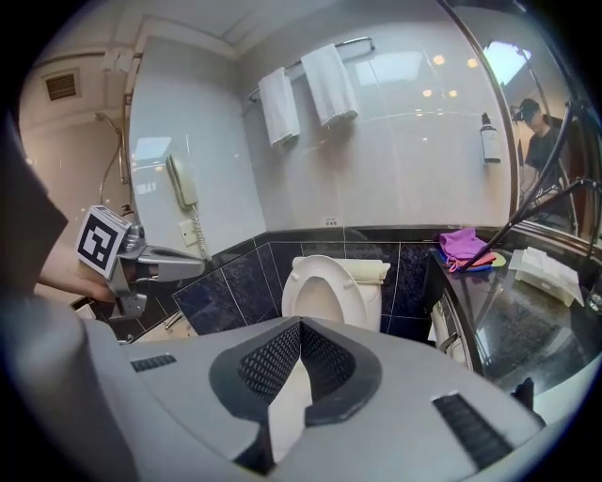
the seat seen at (x=320, y=287) depth (from camera) (inches)	20.4
which farther the surface at (x=367, y=319) or the surface at (x=266, y=213)	surface at (x=266, y=213)
closer to camera (the surface at (x=429, y=265) vs the surface at (x=292, y=215))	surface at (x=429, y=265)
distance from camera to the surface at (x=229, y=274) (inches)	24.8
depth of the surface at (x=203, y=128) (inches)	18.2
camera depth of the surface at (x=284, y=181) (inches)	25.8
